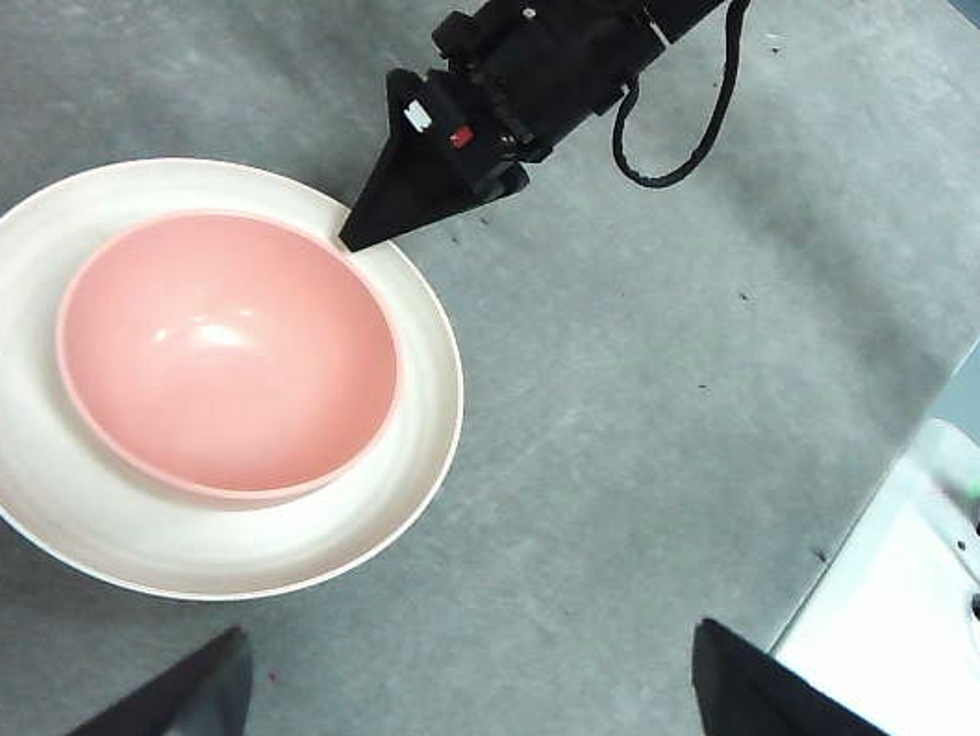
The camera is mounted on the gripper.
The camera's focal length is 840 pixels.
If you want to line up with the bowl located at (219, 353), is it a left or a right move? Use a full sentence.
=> Measured against the claw, the bowl located at (219, 353) lies left.
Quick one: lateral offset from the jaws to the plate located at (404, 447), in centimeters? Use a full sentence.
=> The off-center distance of the plate located at (404, 447) from the gripper centerline is 3.1cm to the left.
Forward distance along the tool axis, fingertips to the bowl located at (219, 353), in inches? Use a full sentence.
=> The approach depth from the fingertips to the bowl located at (219, 353) is about 9.8in.
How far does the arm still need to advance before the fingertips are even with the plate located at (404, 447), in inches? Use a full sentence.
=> The forward offset of the plate located at (404, 447) from the gripper's fingertips along the approach axis is 8.8in.
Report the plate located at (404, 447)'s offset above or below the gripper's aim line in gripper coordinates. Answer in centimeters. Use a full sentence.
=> In the tool frame, the vertical correction needed to align with the plate located at (404, 447) is 5.3cm down.
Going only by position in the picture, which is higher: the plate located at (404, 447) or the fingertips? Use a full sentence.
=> In the picture, the plate located at (404, 447) appears higher than the fingertips.
